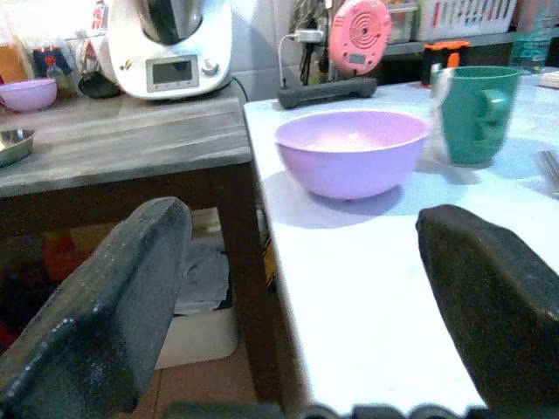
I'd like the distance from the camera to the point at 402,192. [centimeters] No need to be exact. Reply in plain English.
The distance between the lens and the point at 402,192 is 33 centimeters.
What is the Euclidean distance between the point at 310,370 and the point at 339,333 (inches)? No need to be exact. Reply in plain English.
From the point at 310,370 to the point at 339,333 it is 1 inch.
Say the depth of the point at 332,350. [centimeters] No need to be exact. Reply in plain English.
From the lens, the point at 332,350 is about 19 centimeters away.
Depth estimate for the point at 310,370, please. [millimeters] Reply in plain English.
The point at 310,370 appears at a camera distance of 179 millimeters.
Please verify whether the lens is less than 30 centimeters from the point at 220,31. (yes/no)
no
